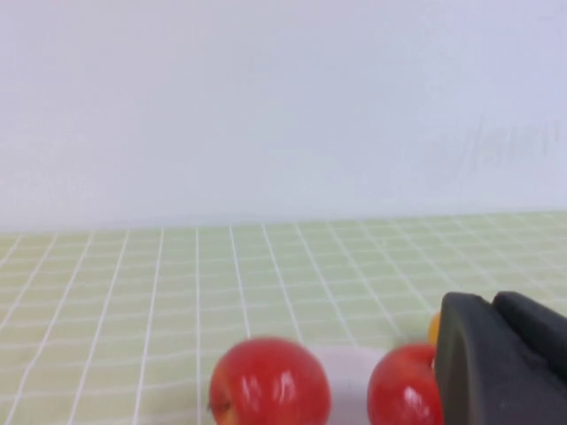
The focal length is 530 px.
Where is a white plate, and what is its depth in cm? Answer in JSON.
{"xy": [349, 365], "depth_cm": 45.0}
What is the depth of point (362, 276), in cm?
61.4
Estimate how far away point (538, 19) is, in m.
0.704
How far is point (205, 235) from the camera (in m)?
0.733
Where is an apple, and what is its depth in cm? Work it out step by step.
Position in the image: (268, 381)
Edge pixels: (210, 380), (327, 380)
Span in the image = 327 - 210 = 117 px
True span ≈ 7.7 cm
Depth = focal length * true span / span in the image = 530 * 7.7 / 117 = 34.9 cm
